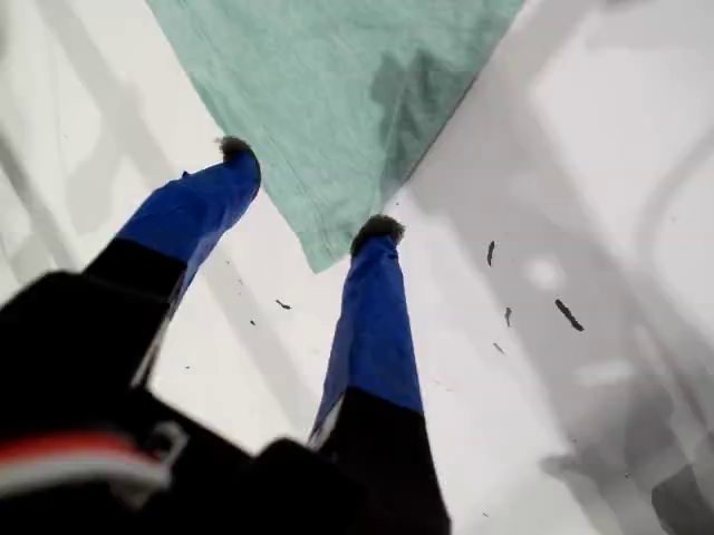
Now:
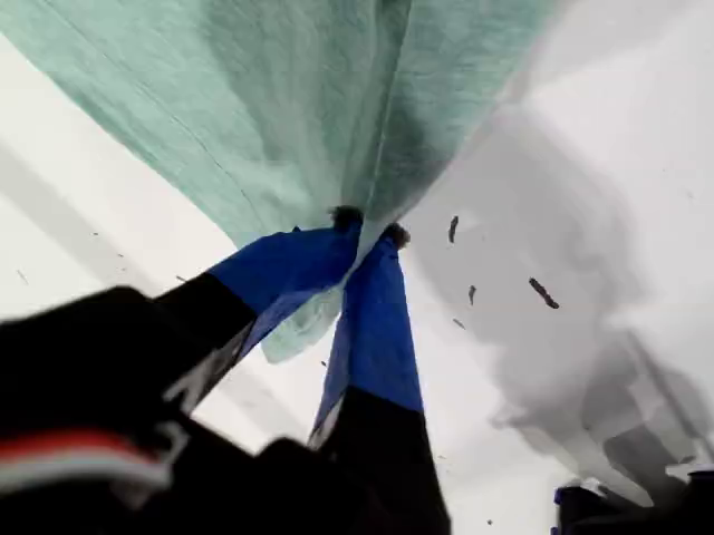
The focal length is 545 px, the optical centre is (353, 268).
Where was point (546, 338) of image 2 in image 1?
[578, 361]
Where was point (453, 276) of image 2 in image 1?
[492, 298]
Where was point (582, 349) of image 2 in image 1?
[613, 374]
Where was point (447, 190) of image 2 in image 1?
[485, 214]
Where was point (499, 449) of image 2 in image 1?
[545, 505]
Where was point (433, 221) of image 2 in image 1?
[473, 245]
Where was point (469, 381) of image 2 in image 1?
[511, 416]
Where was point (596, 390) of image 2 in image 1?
[632, 424]
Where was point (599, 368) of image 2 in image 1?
[632, 396]
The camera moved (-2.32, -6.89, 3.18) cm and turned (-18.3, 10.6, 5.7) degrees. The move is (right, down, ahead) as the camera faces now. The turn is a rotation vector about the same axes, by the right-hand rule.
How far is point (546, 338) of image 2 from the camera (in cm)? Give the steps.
In image 1: (578, 361)
Lens distortion: small
With the camera's turn undone = (578, 361) rotated by (18.3, -10.6, -5.7) degrees = (466, 168)
Parallax in y = 168 - 338 = -170 px
Pixels from centre = 168 - 268 = -100 px
Depth = (focal length * move down - pixels from centre * move ahead) / parallax = (545 * (-6.89) - (-100) * 3.18) / (-170) = (-3755.05 - (-318)) / (-170) = -3437.05 / (-170) = 20.2 cm
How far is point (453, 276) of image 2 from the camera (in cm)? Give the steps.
In image 1: (492, 298)
Lens distortion: small
With the camera's turn undone = (492, 298) rotated by (18.3, -10.6, -5.7) degrees = (384, 113)
Parallax in y = 113 - 276 = -163 px
Pixels from centre = 113 - 268 = -155 px
Depth = (focal length * move down - pixels from centre * move ahead) / parallax = (545 * (-6.89) - (-155) * 3.18) / (-163) = (-3755.05 - (-492.9)) / (-163) = -3262.15 / (-163) = 20.0 cm
